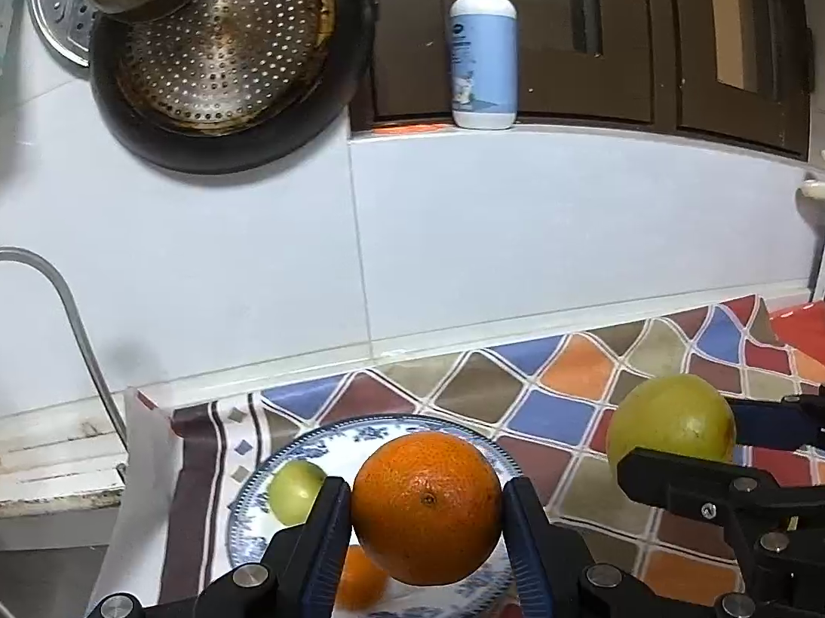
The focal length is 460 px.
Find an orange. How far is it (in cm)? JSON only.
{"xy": [424, 493], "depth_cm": 10.7}
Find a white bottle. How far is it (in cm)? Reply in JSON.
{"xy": [483, 41], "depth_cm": 32.3}
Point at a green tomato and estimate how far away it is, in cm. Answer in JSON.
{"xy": [295, 486], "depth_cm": 29.4}
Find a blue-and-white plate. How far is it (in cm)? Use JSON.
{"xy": [412, 616], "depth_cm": 24.1}
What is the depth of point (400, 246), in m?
0.395
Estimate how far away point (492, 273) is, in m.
0.430
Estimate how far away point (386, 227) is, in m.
0.383
